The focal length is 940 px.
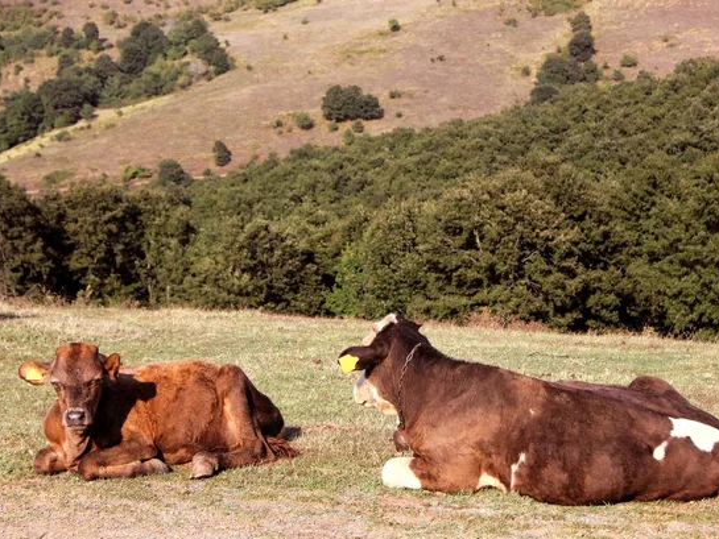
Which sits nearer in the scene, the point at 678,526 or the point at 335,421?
the point at 678,526

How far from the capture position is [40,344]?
78.5 feet

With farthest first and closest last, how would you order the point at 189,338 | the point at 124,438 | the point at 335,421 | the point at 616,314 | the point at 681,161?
the point at 681,161, the point at 616,314, the point at 189,338, the point at 335,421, the point at 124,438

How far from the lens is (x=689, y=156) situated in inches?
2522

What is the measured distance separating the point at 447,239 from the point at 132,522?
4558cm

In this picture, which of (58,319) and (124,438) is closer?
(124,438)

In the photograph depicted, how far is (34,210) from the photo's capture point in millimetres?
59470

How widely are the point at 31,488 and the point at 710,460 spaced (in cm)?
637

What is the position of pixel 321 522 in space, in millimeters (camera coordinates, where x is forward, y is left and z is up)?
(7929, 322, -2131)

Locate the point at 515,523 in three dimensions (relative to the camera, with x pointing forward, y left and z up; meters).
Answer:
(7.80, -1.29, -2.11)

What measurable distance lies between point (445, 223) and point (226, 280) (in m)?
15.0

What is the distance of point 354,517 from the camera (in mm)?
8071

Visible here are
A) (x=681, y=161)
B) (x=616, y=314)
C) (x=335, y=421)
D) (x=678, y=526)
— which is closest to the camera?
(x=678, y=526)

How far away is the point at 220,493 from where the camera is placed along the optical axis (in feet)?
29.1

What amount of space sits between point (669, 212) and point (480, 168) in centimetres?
3051

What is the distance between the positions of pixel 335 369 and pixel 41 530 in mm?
12511

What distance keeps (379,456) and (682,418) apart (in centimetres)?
340

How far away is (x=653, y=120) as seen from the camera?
3013 inches

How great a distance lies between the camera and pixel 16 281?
57129 millimetres

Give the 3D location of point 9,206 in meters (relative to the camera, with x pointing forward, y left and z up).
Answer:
(57.41, 21.24, 3.85)

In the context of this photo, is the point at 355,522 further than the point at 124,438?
No

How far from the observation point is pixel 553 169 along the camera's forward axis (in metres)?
54.3

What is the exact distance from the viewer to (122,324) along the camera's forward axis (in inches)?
1144
